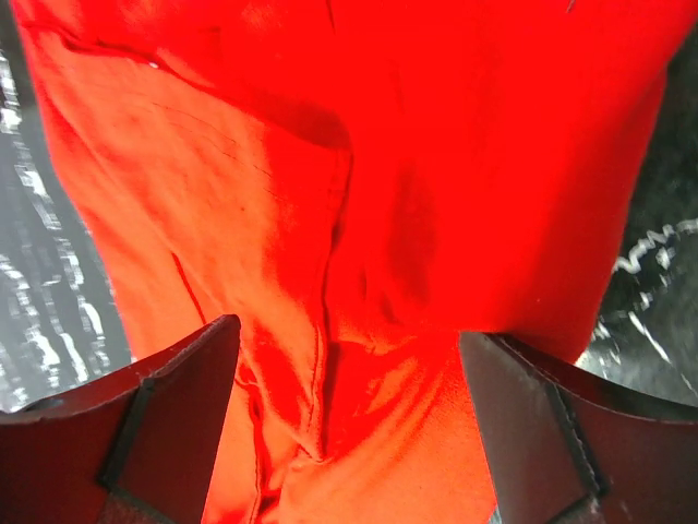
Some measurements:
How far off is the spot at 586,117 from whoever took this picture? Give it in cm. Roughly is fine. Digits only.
10
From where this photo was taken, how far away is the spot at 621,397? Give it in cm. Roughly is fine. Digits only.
8
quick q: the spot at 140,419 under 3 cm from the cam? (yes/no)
no
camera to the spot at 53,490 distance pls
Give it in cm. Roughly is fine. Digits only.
6
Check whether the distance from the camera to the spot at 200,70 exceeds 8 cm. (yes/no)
yes
